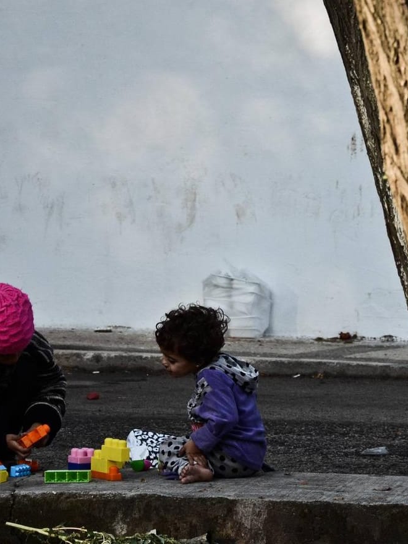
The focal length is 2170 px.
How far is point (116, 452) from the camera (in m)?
8.375
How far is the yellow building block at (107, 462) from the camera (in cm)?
832.8
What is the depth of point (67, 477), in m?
8.070
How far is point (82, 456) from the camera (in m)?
8.367
